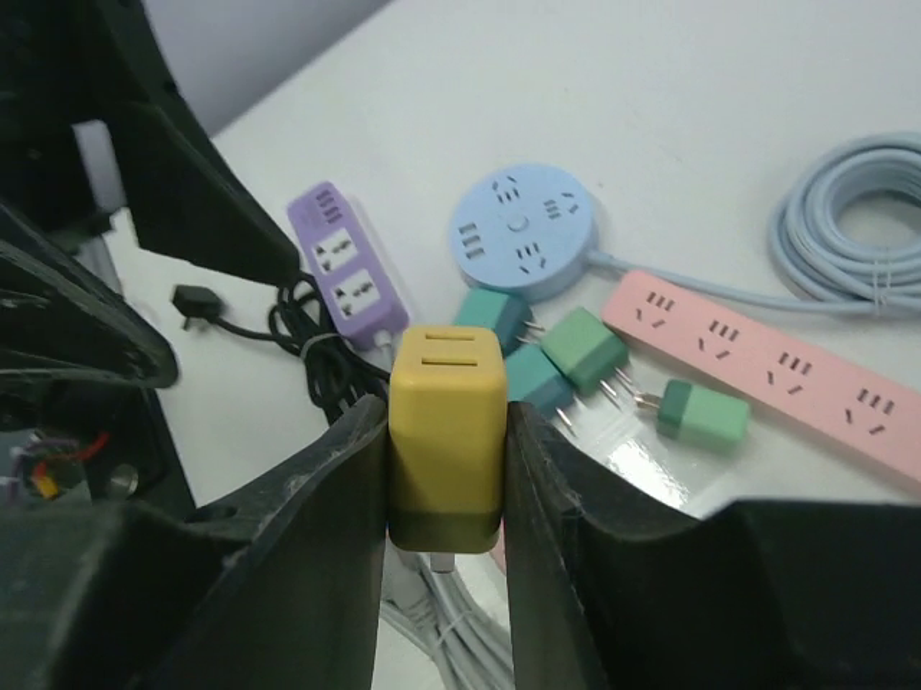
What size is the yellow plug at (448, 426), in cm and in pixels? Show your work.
Actual span ≈ 5.4 cm
Edge pixels: (448, 327), (448, 552)
Span in pixels = 552 - 327 = 225 px
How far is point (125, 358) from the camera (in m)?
0.157
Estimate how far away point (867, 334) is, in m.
0.338
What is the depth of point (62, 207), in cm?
21.1
